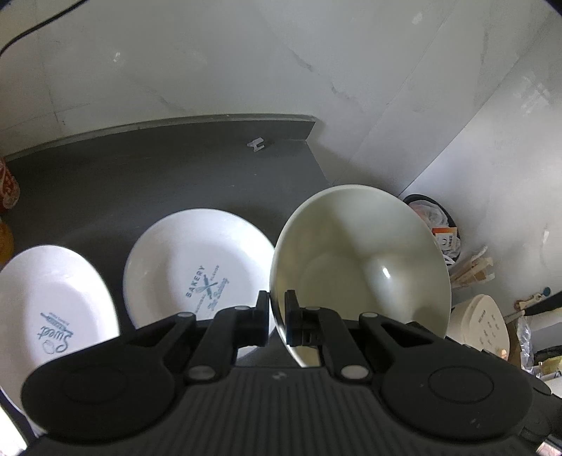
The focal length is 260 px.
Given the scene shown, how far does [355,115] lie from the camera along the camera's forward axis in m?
0.472

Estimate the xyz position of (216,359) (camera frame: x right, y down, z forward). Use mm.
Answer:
(-17, 35, 64)

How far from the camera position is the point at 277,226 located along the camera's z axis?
0.364 meters

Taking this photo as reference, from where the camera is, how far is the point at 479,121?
0.566m

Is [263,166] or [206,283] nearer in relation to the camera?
[206,283]

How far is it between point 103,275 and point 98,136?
0.658 ft

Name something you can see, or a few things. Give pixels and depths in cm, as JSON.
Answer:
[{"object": "small white clip", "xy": [252, 143], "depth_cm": 41.5}, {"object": "large cream bowl", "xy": [358, 260], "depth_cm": 22.0}, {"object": "marble wall", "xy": [245, 63], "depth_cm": 30.4}, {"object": "dark counter", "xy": [141, 183], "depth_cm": 33.3}]

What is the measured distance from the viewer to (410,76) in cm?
39.8

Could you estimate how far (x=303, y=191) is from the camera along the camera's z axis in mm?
409

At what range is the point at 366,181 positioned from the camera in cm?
75.4

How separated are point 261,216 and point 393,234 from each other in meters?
0.202

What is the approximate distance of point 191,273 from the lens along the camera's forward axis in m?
0.291

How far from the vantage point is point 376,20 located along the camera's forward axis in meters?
0.274

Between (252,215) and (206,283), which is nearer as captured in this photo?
(206,283)

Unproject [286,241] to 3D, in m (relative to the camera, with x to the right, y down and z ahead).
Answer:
(0.006, 0.005, 0.164)

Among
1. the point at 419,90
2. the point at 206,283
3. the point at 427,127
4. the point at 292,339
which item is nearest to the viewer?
the point at 292,339

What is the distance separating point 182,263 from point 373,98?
1.471 ft

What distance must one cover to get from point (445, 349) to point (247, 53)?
371 mm
